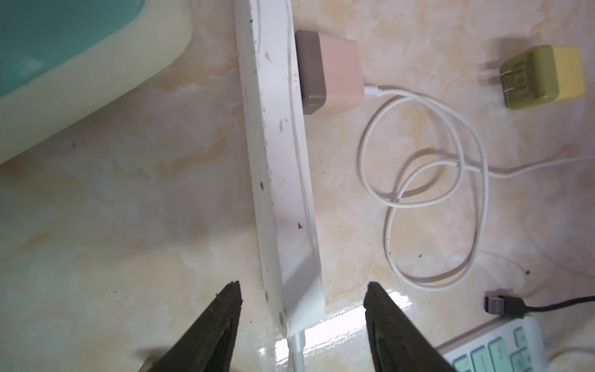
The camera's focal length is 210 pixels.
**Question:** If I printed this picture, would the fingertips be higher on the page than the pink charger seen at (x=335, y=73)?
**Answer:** No.

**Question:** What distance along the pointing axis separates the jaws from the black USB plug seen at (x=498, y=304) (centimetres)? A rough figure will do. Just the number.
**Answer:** 5

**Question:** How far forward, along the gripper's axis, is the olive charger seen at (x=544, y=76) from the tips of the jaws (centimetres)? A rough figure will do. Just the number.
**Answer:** 11

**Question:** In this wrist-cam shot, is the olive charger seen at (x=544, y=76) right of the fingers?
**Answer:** Yes.

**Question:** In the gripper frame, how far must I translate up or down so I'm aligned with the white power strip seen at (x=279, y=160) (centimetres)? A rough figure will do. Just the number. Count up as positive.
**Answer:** 5

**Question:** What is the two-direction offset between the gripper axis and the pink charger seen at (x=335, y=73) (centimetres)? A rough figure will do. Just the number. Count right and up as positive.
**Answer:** 2, 8

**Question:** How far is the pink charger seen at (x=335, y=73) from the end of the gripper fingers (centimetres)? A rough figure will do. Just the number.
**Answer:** 12

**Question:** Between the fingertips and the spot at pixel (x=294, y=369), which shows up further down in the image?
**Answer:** The spot at pixel (x=294, y=369).

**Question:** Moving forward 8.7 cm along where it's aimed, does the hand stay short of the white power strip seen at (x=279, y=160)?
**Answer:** No.

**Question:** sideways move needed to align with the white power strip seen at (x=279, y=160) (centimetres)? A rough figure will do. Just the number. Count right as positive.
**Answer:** -1

